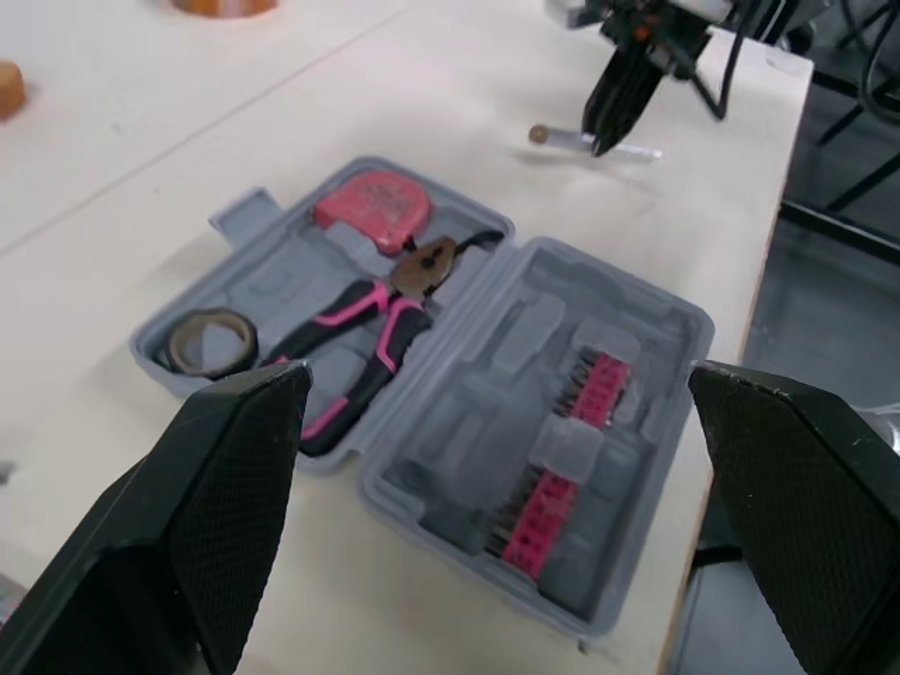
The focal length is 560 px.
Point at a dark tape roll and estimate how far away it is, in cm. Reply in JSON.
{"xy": [189, 329], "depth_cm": 27.7}
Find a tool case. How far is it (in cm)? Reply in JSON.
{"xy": [447, 439], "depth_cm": 26.2}
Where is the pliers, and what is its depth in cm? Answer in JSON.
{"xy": [395, 296], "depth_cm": 30.5}
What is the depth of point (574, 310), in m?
0.319
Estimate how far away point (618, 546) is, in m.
0.238
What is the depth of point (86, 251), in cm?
31.2
